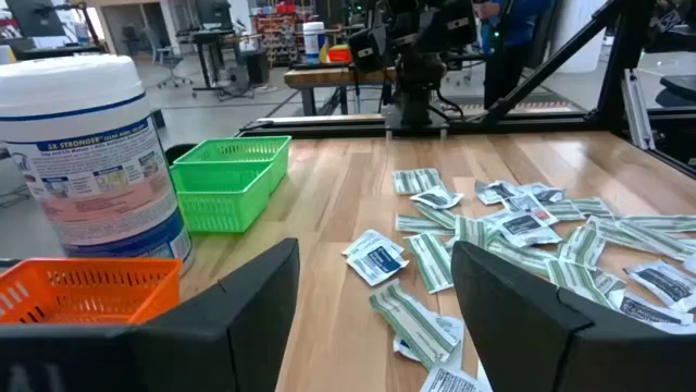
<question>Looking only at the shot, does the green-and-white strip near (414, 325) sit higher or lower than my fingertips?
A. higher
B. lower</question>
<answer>B</answer>
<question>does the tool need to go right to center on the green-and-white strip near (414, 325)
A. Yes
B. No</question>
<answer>A</answer>
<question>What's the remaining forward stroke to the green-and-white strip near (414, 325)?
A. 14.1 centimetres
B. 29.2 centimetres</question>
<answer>A</answer>
